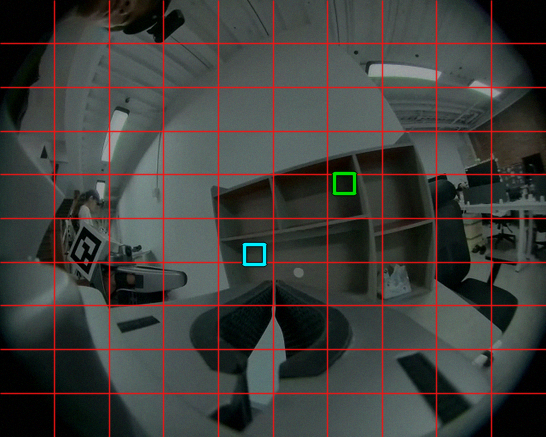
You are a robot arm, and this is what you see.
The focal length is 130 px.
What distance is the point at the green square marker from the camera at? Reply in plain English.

That's 50.7 cm.

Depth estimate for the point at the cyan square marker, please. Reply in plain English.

The depth is 67.2 cm.

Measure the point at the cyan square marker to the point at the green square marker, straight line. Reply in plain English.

~55.9 cm

